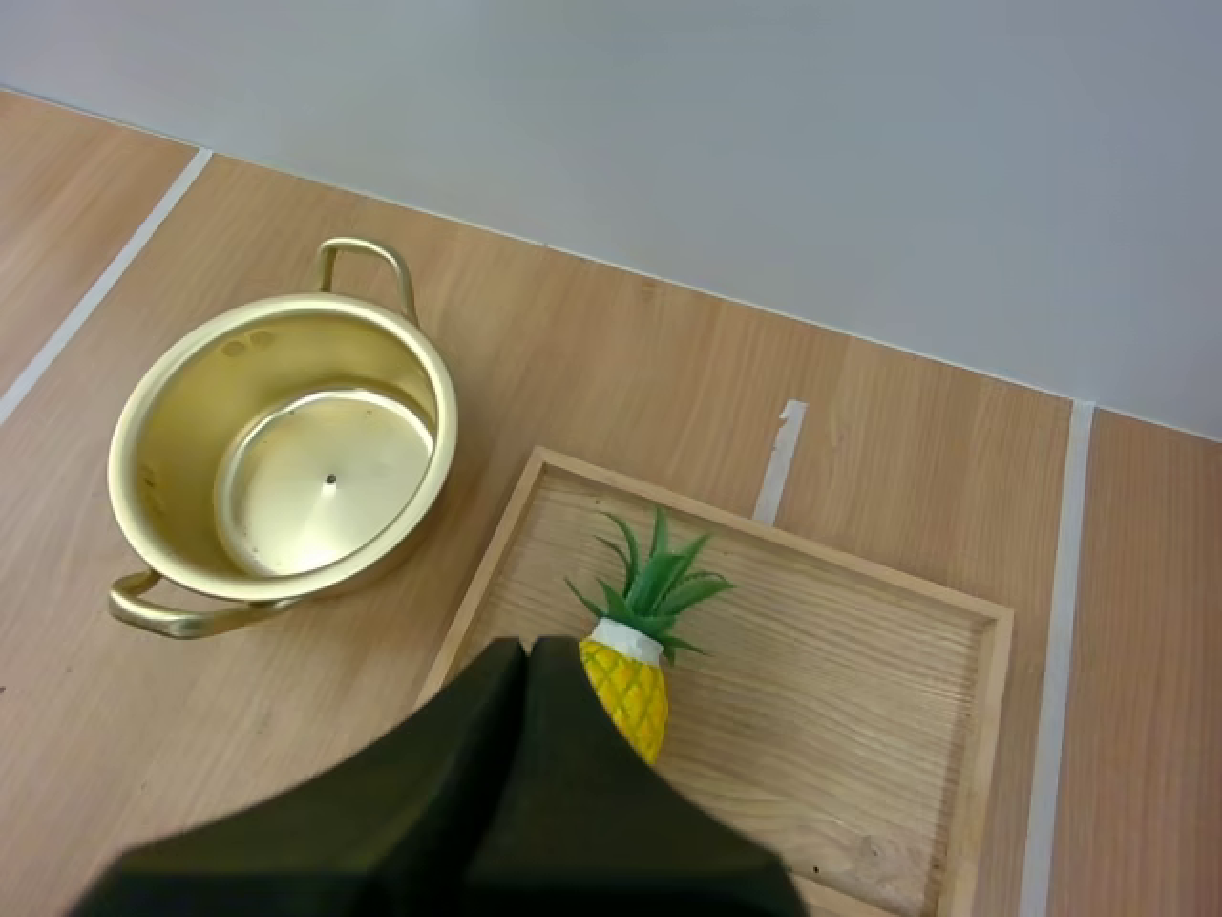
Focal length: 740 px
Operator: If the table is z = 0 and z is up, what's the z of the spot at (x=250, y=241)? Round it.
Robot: It's 0 centimeters up.
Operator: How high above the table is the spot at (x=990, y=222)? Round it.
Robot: Its height is 12 centimeters.
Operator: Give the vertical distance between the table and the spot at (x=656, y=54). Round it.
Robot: Its height is 16 centimeters.
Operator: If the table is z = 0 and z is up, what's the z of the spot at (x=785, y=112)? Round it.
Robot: It's 15 centimeters up.
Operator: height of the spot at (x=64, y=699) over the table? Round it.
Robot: It's 0 centimeters up.
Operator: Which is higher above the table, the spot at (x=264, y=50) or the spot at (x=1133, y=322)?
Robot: It's the spot at (x=264, y=50).
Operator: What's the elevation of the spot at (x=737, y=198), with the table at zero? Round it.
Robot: Its height is 9 centimeters.
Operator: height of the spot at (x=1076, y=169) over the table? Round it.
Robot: Its height is 16 centimeters.
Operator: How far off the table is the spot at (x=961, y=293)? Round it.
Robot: Its height is 6 centimeters.
